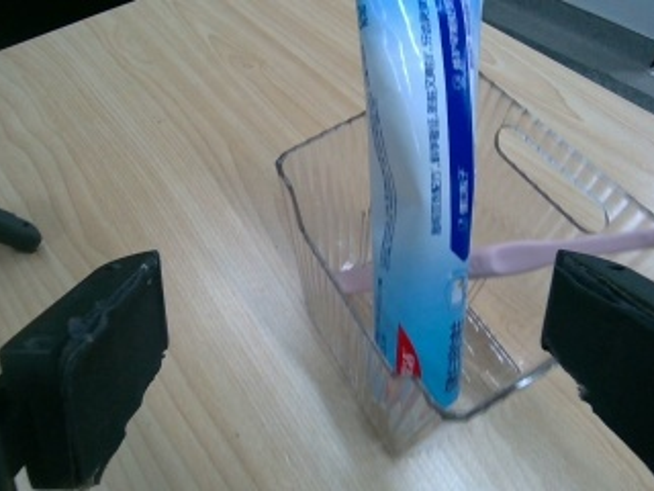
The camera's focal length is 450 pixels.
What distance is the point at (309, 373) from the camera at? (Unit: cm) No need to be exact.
about 23 cm
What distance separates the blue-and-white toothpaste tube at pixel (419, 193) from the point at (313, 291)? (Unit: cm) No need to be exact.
about 7 cm
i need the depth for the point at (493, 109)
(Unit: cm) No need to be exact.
about 18 cm
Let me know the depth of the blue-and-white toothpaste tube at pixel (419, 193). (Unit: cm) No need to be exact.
about 16 cm
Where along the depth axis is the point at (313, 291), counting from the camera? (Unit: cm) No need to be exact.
about 20 cm
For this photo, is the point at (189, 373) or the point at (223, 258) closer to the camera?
the point at (189, 373)
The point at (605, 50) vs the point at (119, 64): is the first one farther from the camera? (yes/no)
yes
